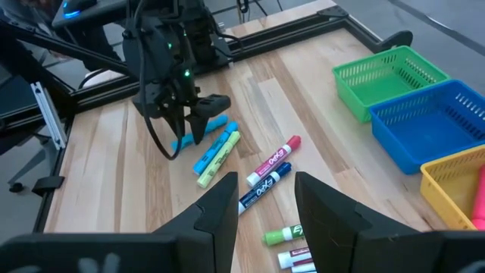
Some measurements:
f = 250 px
1. To place a caption next to the blue dry-erase marker near (201, 165) outside the gap between the blue dry-erase marker near (201, 165) and the gripper, should it sit to the left or right of the blue dry-erase marker near (201, 165)?
Left.
2. Judging by the camera image, is 'the gripper is not to the right of the blue dry-erase marker near (201, 165)' false or true?
False.
